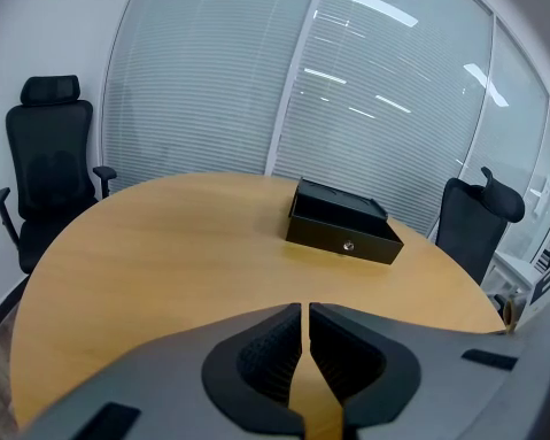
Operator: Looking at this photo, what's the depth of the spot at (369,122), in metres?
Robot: 0.657
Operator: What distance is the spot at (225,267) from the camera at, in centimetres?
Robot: 24.2
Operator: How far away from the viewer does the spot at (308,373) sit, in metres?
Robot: 0.131
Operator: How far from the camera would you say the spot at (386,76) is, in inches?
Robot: 21.7
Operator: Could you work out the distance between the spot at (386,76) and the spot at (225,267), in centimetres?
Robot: 96.3
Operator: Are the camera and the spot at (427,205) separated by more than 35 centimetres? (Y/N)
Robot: Y
